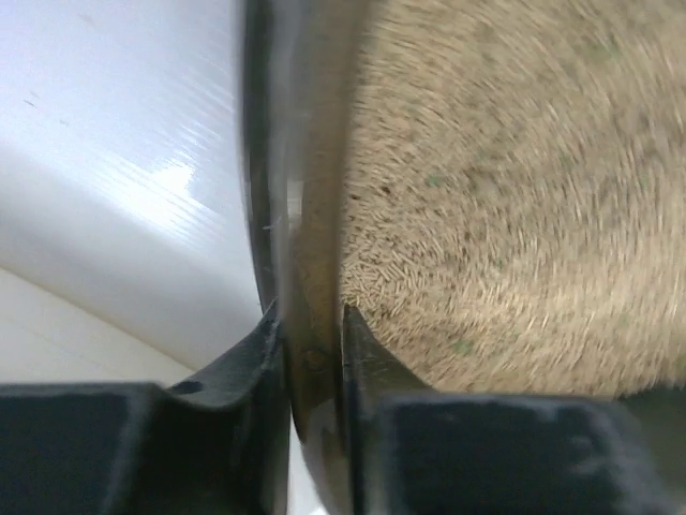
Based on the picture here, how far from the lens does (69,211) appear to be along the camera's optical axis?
21.3cm

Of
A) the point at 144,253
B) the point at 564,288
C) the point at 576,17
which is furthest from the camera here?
the point at 144,253

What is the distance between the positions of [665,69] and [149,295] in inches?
10.36

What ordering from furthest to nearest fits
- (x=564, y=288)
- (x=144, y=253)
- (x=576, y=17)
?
(x=144, y=253) > (x=564, y=288) > (x=576, y=17)

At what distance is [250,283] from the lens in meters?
0.230

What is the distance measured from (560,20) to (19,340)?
1.079 ft

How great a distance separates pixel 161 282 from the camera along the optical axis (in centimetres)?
23.3

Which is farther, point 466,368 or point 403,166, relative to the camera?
point 466,368

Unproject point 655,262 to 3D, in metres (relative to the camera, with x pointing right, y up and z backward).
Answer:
(0.144, -0.001, -0.190)

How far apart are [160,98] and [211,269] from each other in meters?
0.088

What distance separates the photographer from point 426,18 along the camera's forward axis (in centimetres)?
14.8

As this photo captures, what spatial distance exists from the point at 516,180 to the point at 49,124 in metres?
0.210

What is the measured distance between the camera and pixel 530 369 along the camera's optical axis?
0.213m

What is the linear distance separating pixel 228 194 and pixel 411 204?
89 millimetres

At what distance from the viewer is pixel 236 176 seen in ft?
0.655

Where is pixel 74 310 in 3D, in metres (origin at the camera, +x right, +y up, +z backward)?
(-0.157, -0.029, -0.244)

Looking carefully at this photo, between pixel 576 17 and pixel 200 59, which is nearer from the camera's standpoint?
pixel 576 17

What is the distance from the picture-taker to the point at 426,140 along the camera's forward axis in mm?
167

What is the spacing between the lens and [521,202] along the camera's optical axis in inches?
7.05

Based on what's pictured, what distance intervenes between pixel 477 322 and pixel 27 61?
9.14 inches

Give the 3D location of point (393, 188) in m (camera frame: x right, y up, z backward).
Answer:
(0.022, 0.030, -0.174)

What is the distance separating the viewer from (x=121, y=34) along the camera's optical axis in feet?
0.564

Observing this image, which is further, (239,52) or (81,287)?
(81,287)
